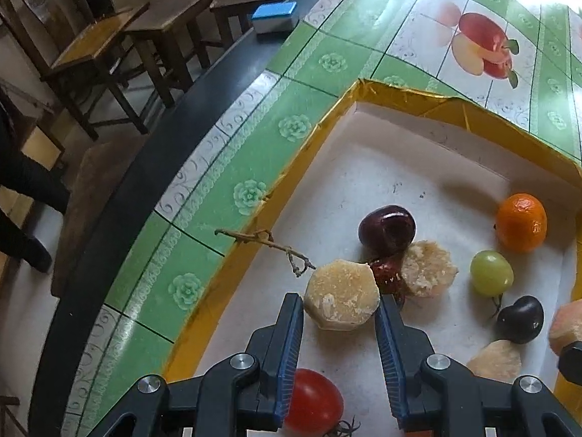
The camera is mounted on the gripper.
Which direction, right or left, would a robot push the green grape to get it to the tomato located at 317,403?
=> left
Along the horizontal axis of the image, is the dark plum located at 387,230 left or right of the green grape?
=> left
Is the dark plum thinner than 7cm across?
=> Yes
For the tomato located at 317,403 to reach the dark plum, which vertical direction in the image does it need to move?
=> up
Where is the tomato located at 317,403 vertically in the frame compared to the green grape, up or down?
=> down
